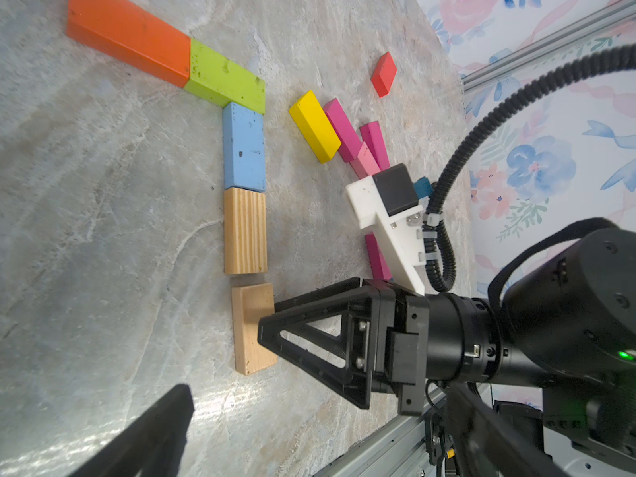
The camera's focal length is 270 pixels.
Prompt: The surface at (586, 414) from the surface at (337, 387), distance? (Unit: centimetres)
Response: ~14.6 cm

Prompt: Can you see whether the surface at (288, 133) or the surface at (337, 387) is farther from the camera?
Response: the surface at (288, 133)

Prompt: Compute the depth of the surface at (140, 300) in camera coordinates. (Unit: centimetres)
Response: ~15.7 cm

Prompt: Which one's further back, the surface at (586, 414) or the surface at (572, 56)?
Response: the surface at (572, 56)

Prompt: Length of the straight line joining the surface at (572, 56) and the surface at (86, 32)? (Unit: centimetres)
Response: ~89.7 cm

